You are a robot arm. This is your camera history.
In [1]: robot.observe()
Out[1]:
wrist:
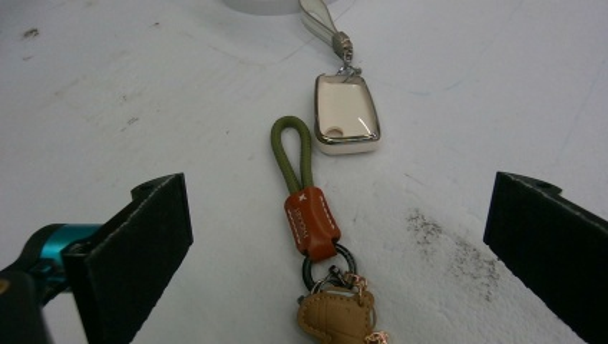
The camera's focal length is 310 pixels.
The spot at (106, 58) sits 301 mm from the camera.
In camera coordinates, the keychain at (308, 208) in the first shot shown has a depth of 163 mm.
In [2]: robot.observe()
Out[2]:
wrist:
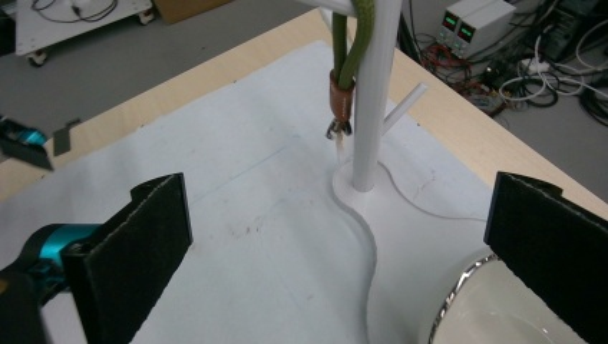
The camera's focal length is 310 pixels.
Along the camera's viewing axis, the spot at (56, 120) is 1317 mm out.
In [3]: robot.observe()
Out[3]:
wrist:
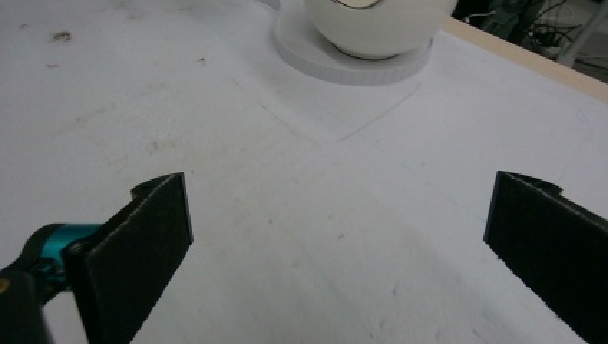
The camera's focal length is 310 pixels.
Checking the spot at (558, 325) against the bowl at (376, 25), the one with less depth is the spot at (558, 325).
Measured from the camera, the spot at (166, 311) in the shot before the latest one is 265 mm away.
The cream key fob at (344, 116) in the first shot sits 196 mm from the camera.
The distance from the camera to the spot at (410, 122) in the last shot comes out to 256 mm.
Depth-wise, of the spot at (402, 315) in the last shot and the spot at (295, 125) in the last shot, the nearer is the spot at (402, 315) in the last shot.
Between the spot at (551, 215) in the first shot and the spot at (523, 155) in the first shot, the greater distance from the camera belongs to the spot at (523, 155) in the first shot.
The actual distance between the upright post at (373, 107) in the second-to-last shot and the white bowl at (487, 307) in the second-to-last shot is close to 159 mm.
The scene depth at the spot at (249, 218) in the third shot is 195 mm.
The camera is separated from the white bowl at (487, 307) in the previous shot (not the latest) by 214 mm.
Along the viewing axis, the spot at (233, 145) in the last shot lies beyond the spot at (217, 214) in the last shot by 37 mm.
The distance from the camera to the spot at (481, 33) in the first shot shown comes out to 250 mm.
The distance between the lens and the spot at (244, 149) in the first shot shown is 211 mm.
